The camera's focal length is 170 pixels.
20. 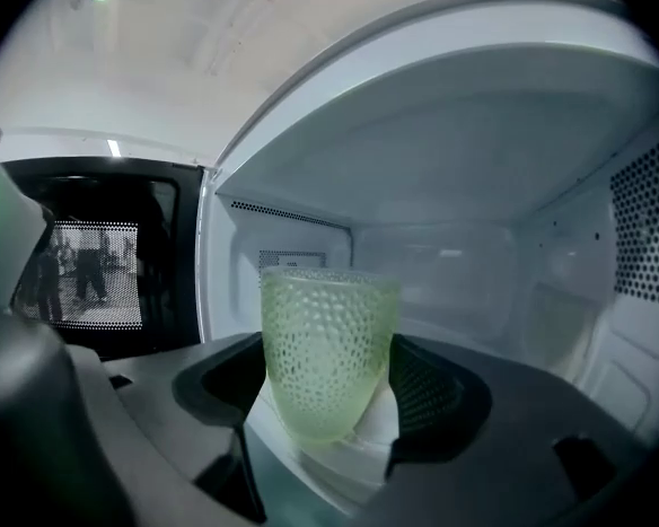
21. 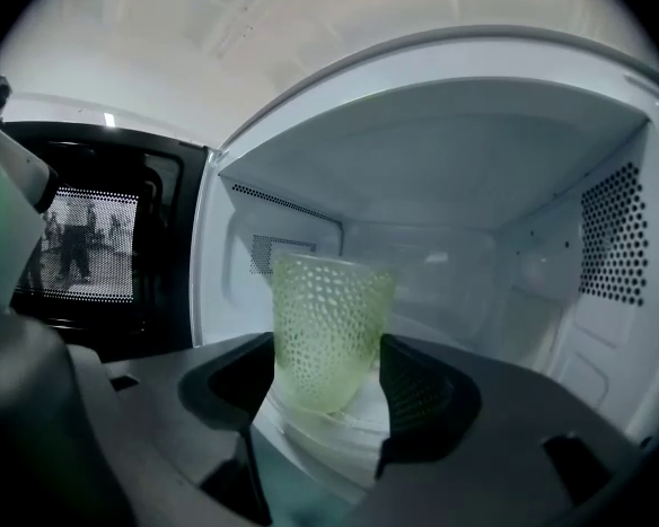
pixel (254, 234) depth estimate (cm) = 20
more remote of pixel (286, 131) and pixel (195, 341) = pixel (195, 341)
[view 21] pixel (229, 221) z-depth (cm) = 17
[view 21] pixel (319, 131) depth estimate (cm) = 8
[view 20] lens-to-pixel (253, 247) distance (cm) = 19
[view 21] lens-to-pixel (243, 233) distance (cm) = 19
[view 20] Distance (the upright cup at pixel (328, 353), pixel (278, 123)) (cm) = 11
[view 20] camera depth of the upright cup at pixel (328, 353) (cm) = 7
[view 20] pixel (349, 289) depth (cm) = 7
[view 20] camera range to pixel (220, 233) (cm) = 15
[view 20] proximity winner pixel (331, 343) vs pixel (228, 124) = pixel (331, 343)
